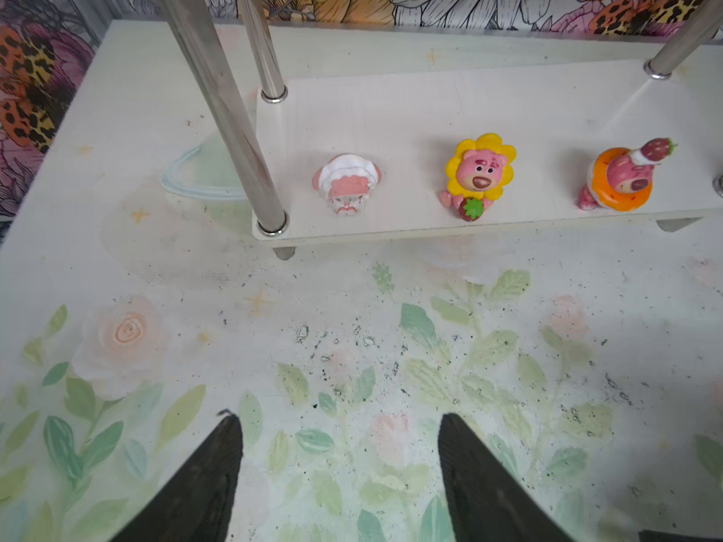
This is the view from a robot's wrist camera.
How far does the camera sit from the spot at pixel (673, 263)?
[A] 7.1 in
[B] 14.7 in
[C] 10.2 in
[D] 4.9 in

[B] 14.7 in

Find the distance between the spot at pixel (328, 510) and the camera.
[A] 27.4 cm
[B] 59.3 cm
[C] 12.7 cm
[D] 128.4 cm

[A] 27.4 cm

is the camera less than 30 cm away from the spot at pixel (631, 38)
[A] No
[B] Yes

[A] No

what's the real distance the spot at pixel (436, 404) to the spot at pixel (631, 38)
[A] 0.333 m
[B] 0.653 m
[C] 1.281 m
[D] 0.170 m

[B] 0.653 m

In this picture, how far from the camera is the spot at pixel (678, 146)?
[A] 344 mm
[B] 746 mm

[A] 344 mm

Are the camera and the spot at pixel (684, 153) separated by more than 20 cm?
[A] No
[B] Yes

[B] Yes

